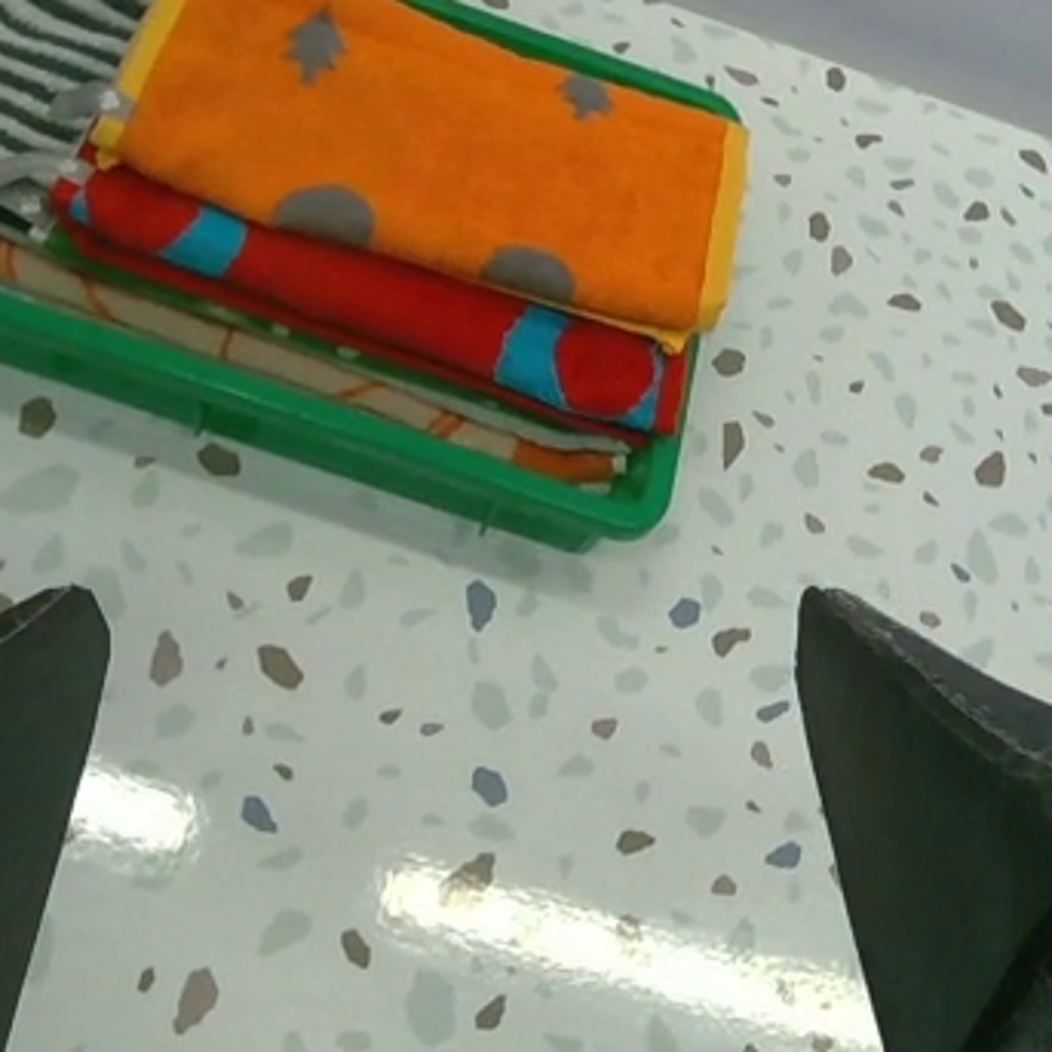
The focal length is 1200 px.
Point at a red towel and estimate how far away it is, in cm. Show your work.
Position in the image: (354, 292)
Edge pixels: (50, 201), (678, 403)
Apparent size = sqrt((678 - 50)^2 + (403 - 201)^2) = 660 px
True size ≈ 25.1 cm
Distance from the camera = focal length * true size / apparent size = 1200 * 25.1 / 660 = 45.6 cm
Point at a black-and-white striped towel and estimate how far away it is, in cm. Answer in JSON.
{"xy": [1, 23], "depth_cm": 52.3}
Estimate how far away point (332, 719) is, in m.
0.456
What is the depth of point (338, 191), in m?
0.464
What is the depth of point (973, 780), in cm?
9.4
